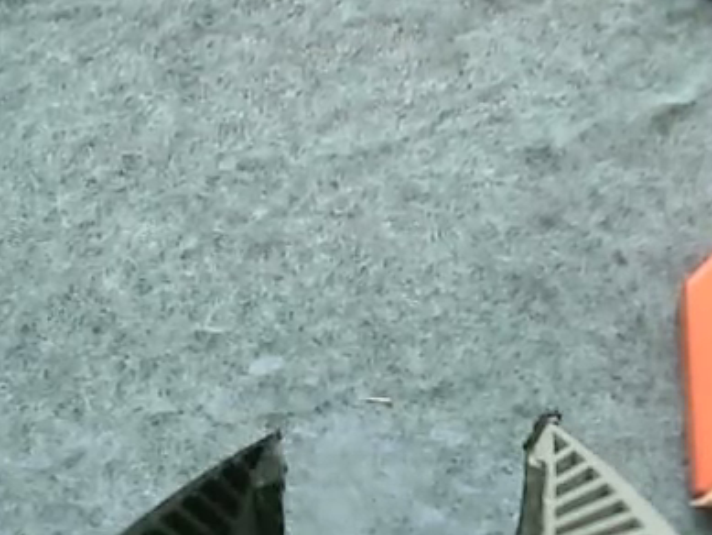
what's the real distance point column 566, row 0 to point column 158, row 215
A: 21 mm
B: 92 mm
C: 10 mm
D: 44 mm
B
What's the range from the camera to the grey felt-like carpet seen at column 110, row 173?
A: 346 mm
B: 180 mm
B
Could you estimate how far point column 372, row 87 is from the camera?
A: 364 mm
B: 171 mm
B
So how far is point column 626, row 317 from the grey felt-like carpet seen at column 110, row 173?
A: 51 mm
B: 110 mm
B
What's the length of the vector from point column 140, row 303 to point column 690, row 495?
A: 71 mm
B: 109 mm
B
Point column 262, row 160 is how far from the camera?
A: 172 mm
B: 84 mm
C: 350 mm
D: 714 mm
A
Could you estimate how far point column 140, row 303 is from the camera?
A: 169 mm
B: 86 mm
A
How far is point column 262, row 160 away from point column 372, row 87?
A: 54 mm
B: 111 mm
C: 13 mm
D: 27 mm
D
